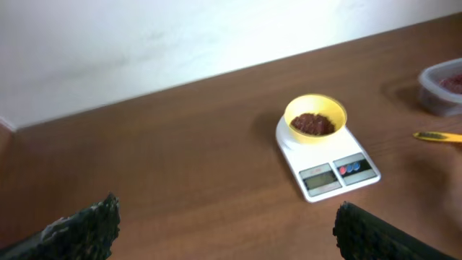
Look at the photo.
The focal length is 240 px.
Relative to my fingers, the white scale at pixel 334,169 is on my right.
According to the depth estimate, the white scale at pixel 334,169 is 46.8cm from the camera.
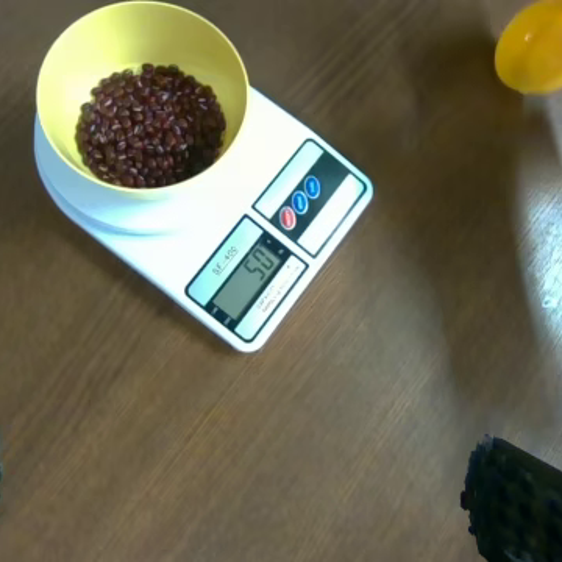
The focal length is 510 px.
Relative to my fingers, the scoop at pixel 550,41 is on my right.
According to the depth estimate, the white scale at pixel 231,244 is 33.6cm from the camera.
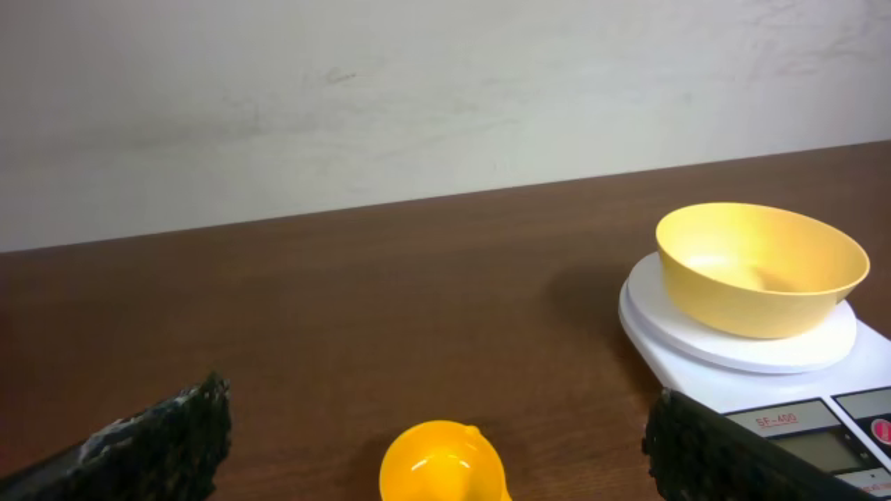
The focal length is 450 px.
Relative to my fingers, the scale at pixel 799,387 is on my right.
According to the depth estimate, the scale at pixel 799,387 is 26.9cm from the camera.
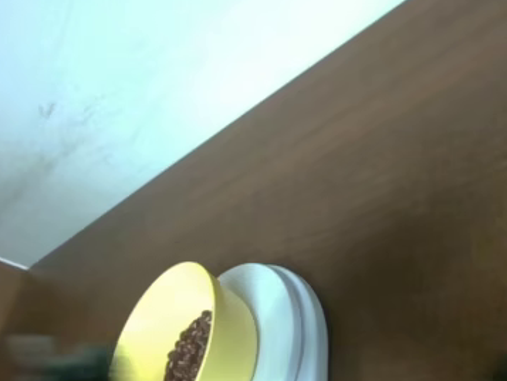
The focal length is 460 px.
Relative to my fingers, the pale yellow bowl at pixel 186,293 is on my left.
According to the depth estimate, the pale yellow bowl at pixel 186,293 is 34.1cm from the camera.
